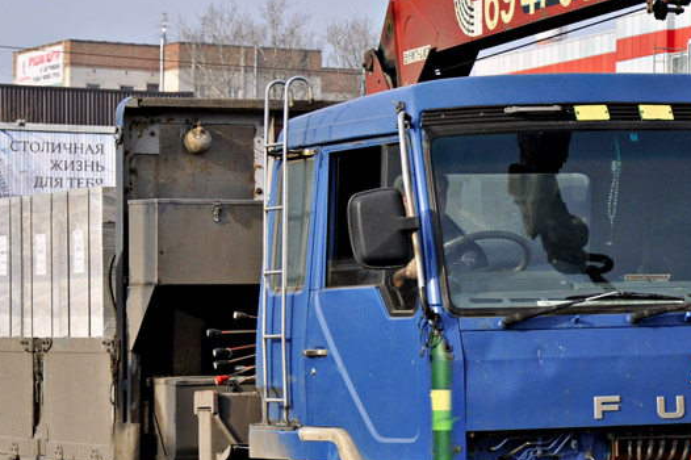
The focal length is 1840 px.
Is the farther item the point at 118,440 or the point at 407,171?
the point at 118,440

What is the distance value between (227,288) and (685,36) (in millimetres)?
54660

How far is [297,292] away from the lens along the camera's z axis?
8.39 metres

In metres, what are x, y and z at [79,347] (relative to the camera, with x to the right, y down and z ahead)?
(-1.42, 0.63, 9.92)

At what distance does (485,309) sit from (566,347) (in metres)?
0.35

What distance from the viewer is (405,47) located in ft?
36.1

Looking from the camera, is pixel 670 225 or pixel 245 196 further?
pixel 245 196

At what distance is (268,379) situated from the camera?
28.4 ft

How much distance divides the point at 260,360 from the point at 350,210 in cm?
167

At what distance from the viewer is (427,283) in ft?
23.6

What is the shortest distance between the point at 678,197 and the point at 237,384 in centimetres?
260

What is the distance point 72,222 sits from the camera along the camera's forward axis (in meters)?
10.4

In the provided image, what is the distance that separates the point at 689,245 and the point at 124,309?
3278 millimetres

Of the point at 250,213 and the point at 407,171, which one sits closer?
the point at 407,171

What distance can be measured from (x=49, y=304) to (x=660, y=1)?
4103 mm

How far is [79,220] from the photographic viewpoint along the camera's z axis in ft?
33.7

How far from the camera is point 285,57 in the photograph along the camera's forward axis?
7421cm

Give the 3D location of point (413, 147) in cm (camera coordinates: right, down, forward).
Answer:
(27, -33, 747)

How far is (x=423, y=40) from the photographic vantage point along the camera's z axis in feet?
35.4

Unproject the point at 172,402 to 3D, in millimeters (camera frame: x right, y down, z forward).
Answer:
(-868, 869, 9307)

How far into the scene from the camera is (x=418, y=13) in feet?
35.5
